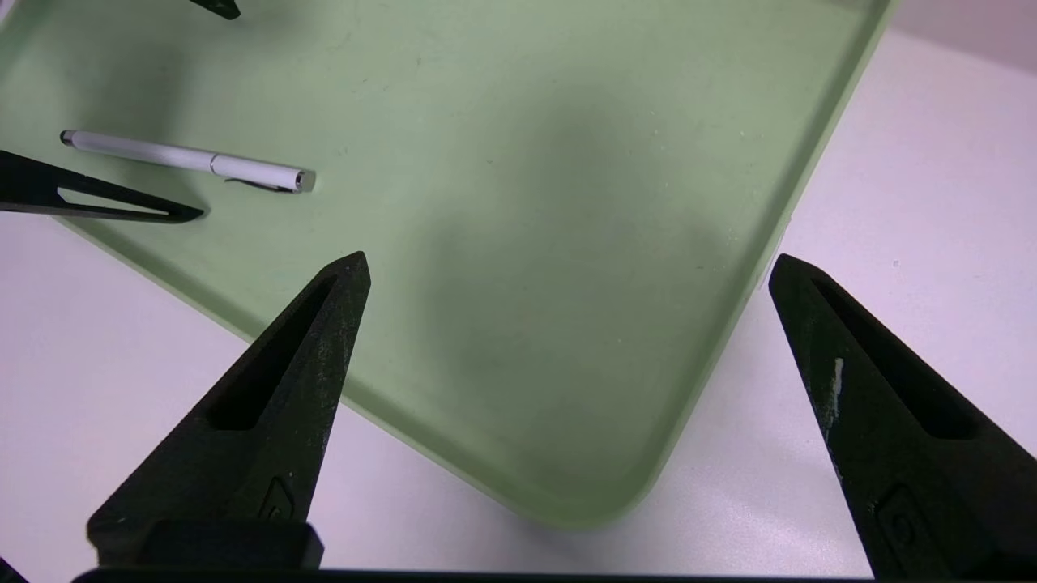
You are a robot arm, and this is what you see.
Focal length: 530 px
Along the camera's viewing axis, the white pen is 22.6 cm out.
